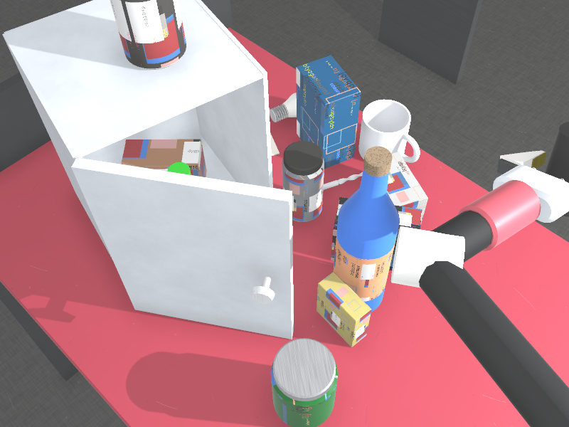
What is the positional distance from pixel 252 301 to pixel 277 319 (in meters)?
0.050

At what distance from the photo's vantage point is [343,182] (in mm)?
1048

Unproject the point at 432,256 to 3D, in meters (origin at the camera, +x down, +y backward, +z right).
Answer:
(0.039, -0.567, 0.133)

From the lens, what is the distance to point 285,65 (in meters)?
1.226

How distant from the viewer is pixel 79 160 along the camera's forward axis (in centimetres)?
66.0

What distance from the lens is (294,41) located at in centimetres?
240.0

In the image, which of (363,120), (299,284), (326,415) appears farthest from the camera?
(363,120)

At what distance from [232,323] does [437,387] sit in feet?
0.955

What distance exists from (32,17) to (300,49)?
1093 mm

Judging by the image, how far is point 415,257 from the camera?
1.865ft

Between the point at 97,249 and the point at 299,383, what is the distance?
0.422 meters

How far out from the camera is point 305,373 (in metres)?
0.737

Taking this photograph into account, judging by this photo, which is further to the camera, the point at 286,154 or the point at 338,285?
the point at 286,154

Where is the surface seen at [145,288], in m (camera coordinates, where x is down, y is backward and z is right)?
(0.102, -0.850, -0.188)

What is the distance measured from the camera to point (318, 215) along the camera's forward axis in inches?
39.44

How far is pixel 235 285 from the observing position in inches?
31.03

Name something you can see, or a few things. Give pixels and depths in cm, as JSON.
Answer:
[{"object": "jar", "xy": [304, 178], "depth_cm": 91.2}]

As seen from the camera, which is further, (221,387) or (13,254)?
(13,254)
